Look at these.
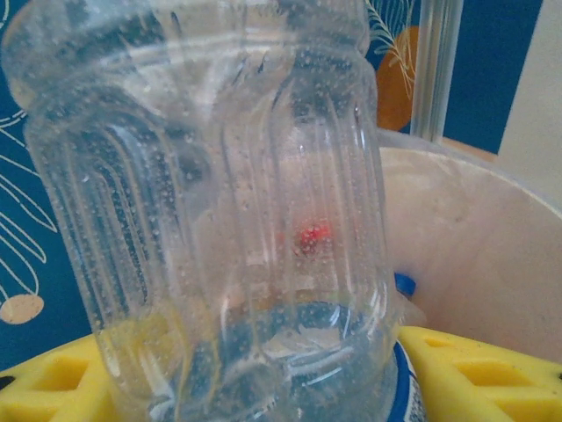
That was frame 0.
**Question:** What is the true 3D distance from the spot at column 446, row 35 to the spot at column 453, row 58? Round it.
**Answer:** About 4 centimetres.

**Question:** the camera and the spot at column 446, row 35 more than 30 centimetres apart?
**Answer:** Yes.

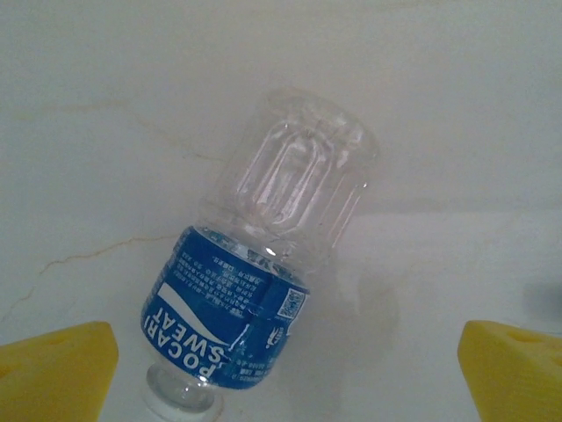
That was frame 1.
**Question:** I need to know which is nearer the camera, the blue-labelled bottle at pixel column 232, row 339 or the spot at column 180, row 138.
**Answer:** The blue-labelled bottle at pixel column 232, row 339.

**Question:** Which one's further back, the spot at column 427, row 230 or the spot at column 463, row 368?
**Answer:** The spot at column 427, row 230.

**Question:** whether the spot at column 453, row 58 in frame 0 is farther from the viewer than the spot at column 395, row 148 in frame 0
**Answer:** Yes.

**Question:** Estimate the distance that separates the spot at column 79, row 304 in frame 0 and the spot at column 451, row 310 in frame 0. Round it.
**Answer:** About 39 centimetres.

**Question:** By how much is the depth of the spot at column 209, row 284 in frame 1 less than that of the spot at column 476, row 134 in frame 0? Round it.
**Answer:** 43 centimetres.

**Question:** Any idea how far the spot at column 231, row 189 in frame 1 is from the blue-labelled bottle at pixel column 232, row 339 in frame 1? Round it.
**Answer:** About 9 centimetres.

